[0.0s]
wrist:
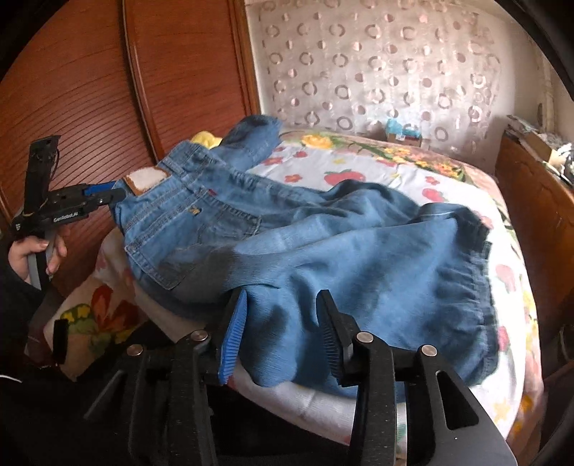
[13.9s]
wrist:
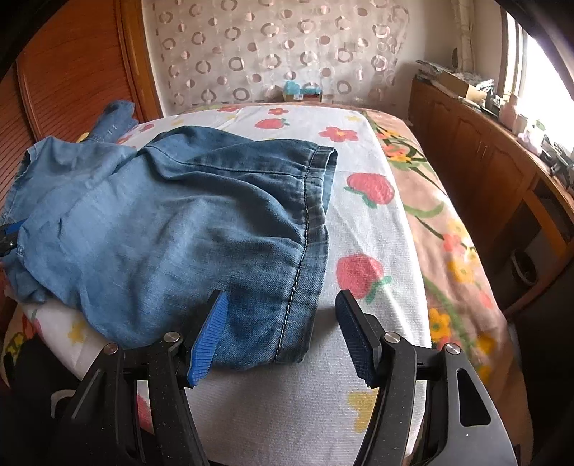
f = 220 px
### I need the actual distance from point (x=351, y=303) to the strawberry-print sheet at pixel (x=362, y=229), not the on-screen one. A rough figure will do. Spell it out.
eight centimetres

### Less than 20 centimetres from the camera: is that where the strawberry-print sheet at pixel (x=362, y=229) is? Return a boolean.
true

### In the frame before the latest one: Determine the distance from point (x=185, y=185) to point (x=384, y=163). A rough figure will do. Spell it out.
thirty-nine centimetres

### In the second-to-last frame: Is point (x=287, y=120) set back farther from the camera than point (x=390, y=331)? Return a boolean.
true

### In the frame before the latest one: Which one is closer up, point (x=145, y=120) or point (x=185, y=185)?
point (x=185, y=185)

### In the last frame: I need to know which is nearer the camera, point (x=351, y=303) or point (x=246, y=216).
point (x=351, y=303)

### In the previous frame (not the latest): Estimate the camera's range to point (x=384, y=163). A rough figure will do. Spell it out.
forty-one centimetres

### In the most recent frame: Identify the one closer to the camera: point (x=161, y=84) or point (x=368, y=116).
point (x=368, y=116)

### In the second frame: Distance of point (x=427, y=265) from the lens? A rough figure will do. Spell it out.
forty-two centimetres

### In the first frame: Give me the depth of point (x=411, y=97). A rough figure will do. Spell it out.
one hundred thirty-eight centimetres

